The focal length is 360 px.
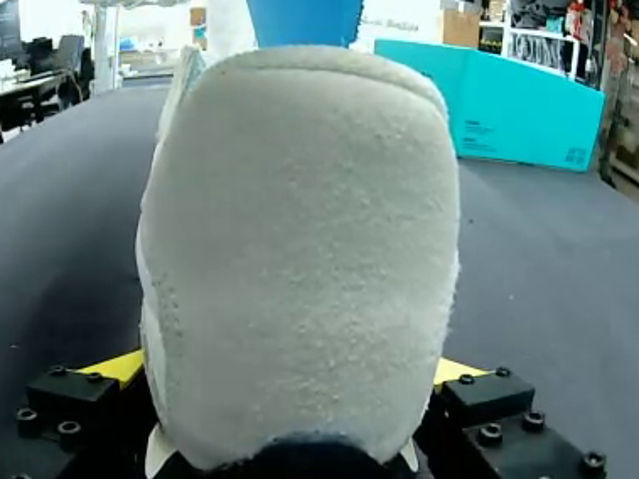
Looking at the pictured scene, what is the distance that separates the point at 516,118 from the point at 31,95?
1.945 m

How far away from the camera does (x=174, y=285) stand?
6.0 centimetres

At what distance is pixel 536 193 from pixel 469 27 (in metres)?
2.634

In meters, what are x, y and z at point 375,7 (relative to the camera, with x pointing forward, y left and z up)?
(3.915, -0.811, 3.026)

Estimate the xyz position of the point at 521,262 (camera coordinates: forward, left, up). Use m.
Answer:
(0.228, -0.148, -0.018)

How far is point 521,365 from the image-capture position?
14.9cm

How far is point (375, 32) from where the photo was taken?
359.2cm

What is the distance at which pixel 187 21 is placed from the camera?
11.456 ft

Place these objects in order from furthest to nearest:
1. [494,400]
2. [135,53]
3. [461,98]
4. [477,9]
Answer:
[477,9]
[135,53]
[461,98]
[494,400]

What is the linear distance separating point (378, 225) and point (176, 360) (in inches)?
1.77

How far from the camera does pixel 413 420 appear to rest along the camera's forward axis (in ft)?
0.225

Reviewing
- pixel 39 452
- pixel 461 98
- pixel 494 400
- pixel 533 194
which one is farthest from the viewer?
pixel 461 98

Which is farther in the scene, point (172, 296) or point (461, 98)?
point (461, 98)

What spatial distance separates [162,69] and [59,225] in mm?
1286

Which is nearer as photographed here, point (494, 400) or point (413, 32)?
point (494, 400)

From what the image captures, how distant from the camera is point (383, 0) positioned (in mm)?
3887

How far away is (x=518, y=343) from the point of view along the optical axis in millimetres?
162

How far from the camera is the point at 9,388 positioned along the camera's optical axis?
9.8cm

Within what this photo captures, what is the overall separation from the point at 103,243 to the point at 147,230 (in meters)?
0.170

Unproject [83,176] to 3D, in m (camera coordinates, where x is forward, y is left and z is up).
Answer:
(0.286, 0.229, 0.060)

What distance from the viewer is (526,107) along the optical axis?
0.398m

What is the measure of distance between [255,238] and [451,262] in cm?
3.8

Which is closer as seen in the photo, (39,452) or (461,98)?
(39,452)
